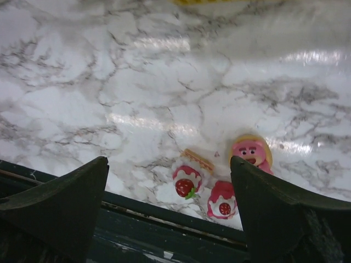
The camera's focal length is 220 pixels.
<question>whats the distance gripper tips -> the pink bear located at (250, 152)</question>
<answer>My estimate: 5.2 in.</answer>
